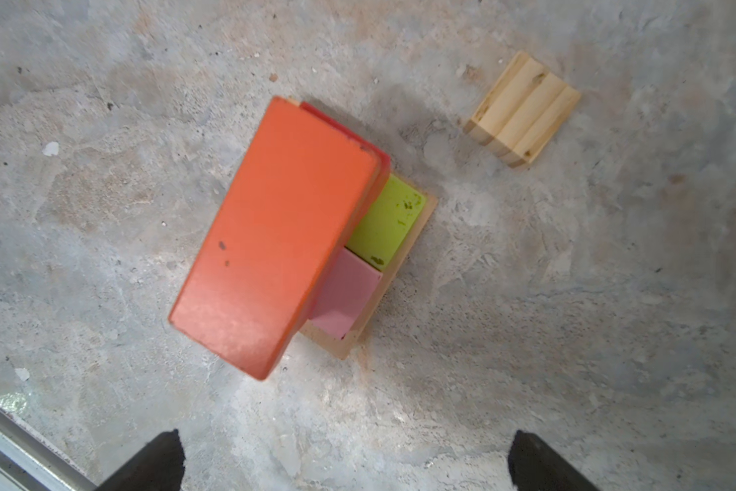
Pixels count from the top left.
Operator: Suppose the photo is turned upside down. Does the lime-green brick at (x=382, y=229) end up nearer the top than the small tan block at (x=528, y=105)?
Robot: yes
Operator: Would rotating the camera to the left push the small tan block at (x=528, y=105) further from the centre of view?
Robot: yes
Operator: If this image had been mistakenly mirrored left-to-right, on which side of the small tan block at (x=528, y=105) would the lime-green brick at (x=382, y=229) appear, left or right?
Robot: right
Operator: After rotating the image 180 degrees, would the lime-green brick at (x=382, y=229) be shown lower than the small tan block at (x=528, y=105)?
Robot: no
